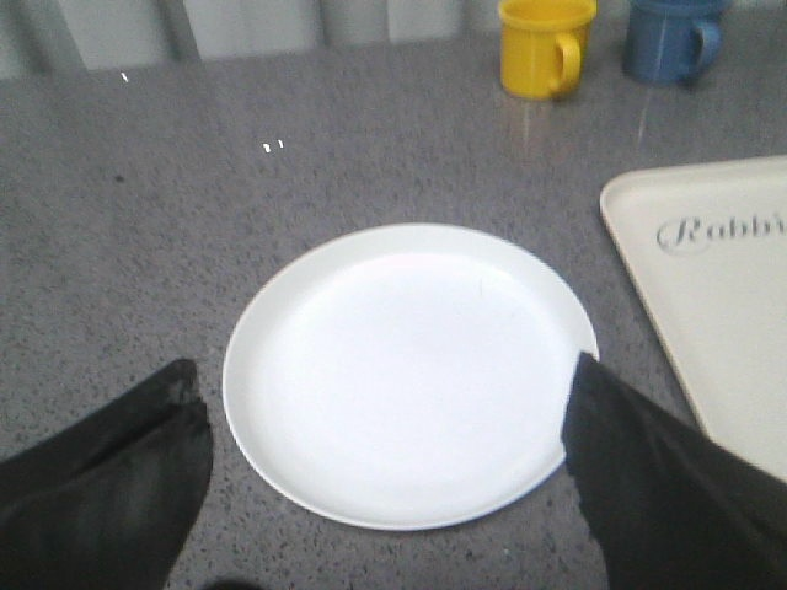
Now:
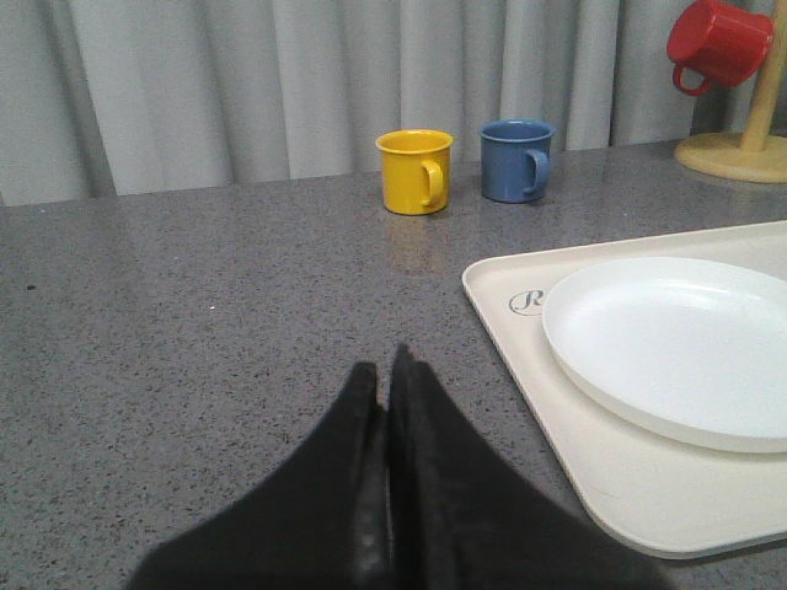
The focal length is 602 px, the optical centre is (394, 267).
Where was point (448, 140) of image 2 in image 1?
[590, 7]
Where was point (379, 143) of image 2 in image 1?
[502, 8]
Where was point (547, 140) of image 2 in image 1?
[721, 7]
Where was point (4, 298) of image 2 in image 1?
[94, 190]
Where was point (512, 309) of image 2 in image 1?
[660, 244]
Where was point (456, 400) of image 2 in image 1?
hidden
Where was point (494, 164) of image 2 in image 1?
[645, 33]
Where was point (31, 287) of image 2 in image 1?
[119, 177]
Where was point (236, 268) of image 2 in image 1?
[332, 165]
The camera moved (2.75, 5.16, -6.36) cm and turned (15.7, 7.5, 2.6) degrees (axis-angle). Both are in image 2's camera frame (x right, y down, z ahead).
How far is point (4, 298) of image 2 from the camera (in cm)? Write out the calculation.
In image 1: (94, 190)
Lens distortion: small
With the camera's turn undone = (94, 190) rotated by (-15.7, -7.5, -2.6) degrees = (-14, 374)
Parallax in y = 374 − 298 = 76 px
Pixels from centre = 374 − 267 = 107 px
Depth = (focal length × move down − pixels from centre × move ahead) ÷ parallax = (602 × 5.16 − 107 × (-6.36)) ÷ 76 = (3106.32 − (-680.52)) ÷ 76 = 3786.84 ÷ 76 = 49.8 cm
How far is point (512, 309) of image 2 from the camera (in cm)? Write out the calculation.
In image 1: (660, 244)
Lens distortion: small
With the camera's turn undone = (660, 244) rotated by (-15.7, -7.5, -2.6) degrees = (578, 399)
Parallax in y = 399 − 309 = 90 px
Pixels from centre = 399 − 267 = 132 px
Depth = (focal length × move down − pixels from centre × move ahead) ÷ parallax = (602 × 5.16 − 132 × (-6.36)) ÷ 90 = (3106.32 − (-839.52)) ÷ 90 = 3945.84 ÷ 90 = 43.8 cm
